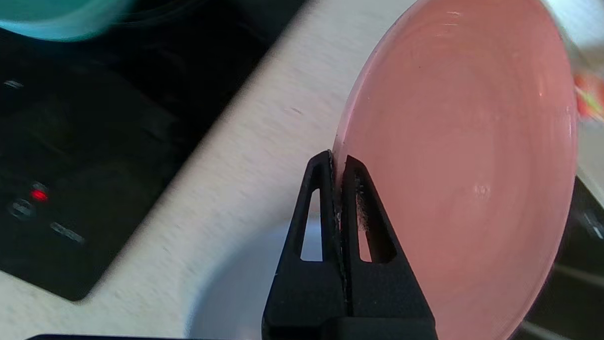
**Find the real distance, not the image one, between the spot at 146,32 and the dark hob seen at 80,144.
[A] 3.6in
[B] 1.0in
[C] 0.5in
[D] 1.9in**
[A] 3.6in

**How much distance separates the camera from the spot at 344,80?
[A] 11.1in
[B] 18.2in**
[A] 11.1in

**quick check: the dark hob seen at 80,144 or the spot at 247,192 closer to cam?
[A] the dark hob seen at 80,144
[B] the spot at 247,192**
[A] the dark hob seen at 80,144

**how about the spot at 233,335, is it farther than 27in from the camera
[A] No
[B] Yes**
[A] No

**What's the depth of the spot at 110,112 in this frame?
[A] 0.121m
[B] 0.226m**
[B] 0.226m

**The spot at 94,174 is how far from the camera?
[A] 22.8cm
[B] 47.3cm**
[A] 22.8cm

